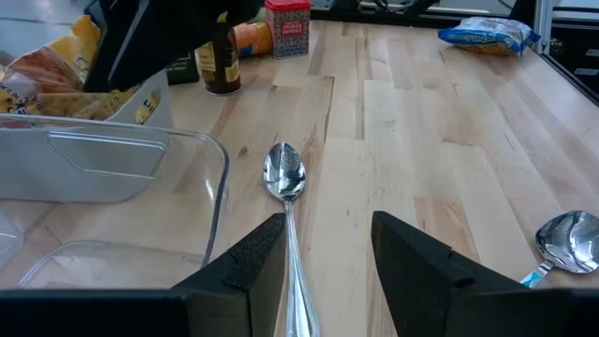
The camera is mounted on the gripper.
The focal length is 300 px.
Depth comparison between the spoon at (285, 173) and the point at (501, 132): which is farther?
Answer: point at (501, 132)
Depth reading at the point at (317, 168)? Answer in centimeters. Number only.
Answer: 30.4
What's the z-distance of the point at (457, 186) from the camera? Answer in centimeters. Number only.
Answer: 28.8
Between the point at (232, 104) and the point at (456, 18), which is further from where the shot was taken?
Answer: point at (456, 18)
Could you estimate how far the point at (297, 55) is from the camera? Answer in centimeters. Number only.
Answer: 51.0
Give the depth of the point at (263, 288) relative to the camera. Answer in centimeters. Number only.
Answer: 7.0
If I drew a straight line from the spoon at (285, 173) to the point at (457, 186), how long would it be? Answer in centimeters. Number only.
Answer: 16.4
